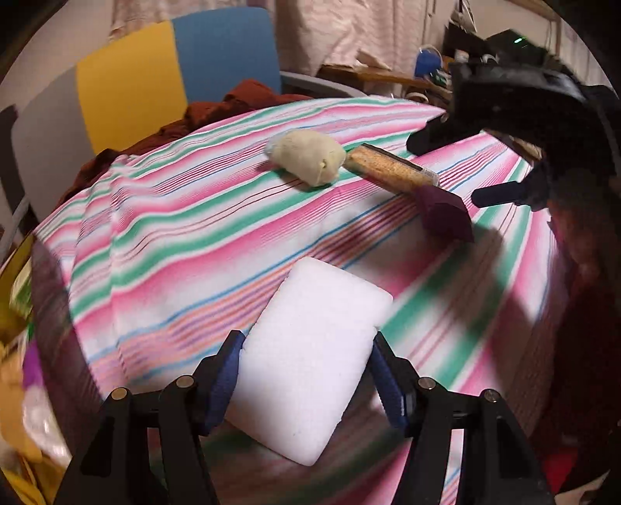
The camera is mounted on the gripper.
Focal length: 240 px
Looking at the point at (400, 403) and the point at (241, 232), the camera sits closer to the point at (400, 403).
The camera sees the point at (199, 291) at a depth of 6.1 inches.
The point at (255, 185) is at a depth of 9.0 inches.
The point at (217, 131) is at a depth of 12.6 inches.
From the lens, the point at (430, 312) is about 5.8 inches away.
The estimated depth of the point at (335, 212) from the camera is 8.1 inches.
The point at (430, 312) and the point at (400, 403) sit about 3.8 inches from each other.
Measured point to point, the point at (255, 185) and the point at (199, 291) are 5.0 inches apart.
